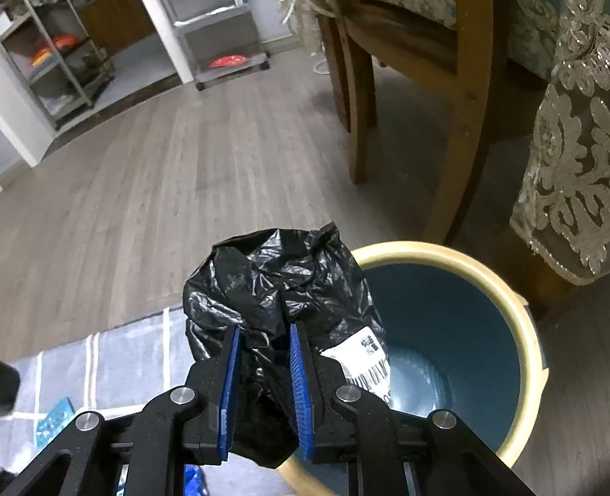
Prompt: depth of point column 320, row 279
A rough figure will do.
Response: 14 centimeters

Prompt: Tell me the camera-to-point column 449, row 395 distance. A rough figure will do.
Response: 39 centimeters

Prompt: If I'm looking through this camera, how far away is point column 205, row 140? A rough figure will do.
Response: 97 centimeters

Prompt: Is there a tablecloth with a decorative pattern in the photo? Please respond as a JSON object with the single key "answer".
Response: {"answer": "yes"}

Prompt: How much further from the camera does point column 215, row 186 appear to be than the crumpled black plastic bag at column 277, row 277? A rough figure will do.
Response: 69 centimeters

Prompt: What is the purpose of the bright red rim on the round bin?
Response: The rim of the round bin is not bright red; it is a pale yellow or cream colour.

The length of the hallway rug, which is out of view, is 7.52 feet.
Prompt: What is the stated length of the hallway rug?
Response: The stated length of the hallway rug is 7.52 feet.

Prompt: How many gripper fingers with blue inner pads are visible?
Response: There are two gripper fingers with blue inner pads.

